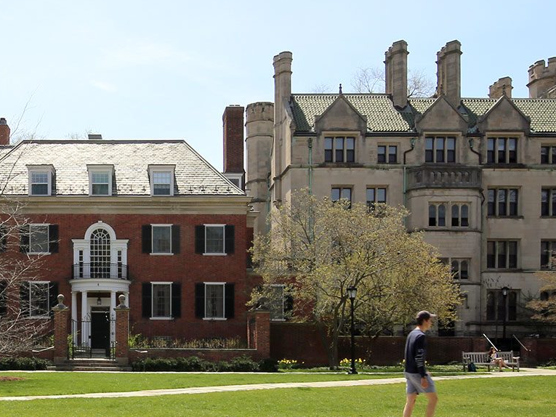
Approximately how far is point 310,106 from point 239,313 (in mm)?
14443

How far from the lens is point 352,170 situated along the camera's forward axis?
1810 inches

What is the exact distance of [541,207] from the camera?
1905 inches

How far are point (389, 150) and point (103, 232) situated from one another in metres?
17.2

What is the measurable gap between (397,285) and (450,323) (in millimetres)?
12000

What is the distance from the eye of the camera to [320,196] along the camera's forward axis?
45096mm

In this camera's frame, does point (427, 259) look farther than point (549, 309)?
No

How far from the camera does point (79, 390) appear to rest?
65.9 feet

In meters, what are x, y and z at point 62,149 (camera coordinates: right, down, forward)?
(-10.81, -2.97, 40.93)

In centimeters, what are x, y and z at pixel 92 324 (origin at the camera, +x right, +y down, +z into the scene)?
(-843, 529, 3743)

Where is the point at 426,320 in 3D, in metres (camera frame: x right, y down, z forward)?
(2.04, 1.58, 12.28)

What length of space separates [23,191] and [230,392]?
2104cm

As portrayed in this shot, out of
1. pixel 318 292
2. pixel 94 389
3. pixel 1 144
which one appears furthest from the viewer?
pixel 1 144

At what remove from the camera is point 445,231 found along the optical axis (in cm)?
4607

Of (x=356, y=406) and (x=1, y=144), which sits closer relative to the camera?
(x=356, y=406)

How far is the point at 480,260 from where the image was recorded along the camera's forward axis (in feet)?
154

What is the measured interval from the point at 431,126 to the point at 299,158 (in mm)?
7326

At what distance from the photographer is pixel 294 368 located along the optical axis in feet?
110

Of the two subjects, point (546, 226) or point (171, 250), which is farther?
point (546, 226)

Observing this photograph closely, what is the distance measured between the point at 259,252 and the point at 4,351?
15203mm

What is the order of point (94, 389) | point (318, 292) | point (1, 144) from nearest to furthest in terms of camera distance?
point (94, 389), point (318, 292), point (1, 144)

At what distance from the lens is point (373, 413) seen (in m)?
15.8

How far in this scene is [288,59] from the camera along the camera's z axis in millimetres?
49253
